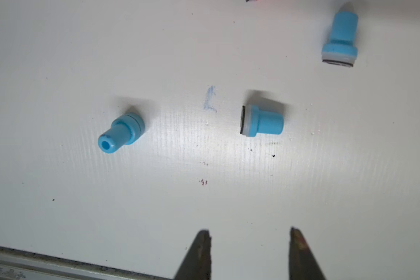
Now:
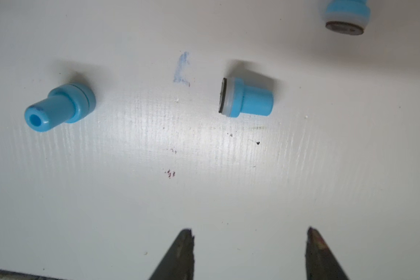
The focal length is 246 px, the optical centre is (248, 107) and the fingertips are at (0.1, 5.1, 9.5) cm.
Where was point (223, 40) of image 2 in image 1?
[241, 76]
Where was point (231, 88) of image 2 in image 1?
[248, 114]
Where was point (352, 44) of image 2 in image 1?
[345, 74]
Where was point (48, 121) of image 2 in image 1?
[114, 145]
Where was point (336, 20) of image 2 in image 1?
[328, 59]
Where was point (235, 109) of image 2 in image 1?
[252, 130]
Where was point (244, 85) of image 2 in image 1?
[259, 111]
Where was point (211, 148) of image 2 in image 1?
[235, 161]
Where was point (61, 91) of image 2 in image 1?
[121, 121]
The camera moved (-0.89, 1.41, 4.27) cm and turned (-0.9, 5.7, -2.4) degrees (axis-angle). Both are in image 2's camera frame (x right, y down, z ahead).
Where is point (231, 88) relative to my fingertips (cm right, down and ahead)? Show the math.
Match in image 1: (248, 114)
Lens distortion: small, but non-square pixels can throw off triangulation
Depth: about 16.6 cm
Right of the camera = (x - centre x) * depth / focal length = (231 - 248) * 16.6 / 246 = -1.1 cm
Down from the camera = (y - centre y) * depth / focal length = (88 - 107) * 16.6 / 246 = -1.3 cm
Offset = (right, down, depth) - fingertips = (-1.1, -1.3, 16.6) - (0.1, 5.1, 9.5) = (-1.2, -6.4, 7.1) cm
Between the fingers? no
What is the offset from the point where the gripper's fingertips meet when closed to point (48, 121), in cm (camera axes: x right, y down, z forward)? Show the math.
Match in image 1: (114, 145)
Lens distortion: small
Without the rotation = (114, 145) rotated by (0.9, -5.7, 2.4) degrees = (79, 137)
Parallax in x = 79 - 48 = 31 px
Pixels from centre = 79 - 248 = -169 px
Depth = (focal length * move right - pixels from centre * move ahead) / parallax = (246 * (-0.89) - (-169) * 4.27) / 31 = (-218.94 - (-721.63)) / 31 = 502.69 / 31 = 16.2 cm
Right of the camera = (x - centre x) * depth / focal length = (48 - 248) * 16.2 / 246 = -13.2 cm
Down from the camera = (y - centre y) * depth / focal length = (121 - 107) * 16.2 / 246 = 0.9 cm
Offset = (right, down, depth) - fingertips = (-13.2, 0.9, 16.2) - (0.1, 5.1, 9.5) = (-13.3, -4.2, 6.7) cm
Between the fingers? no
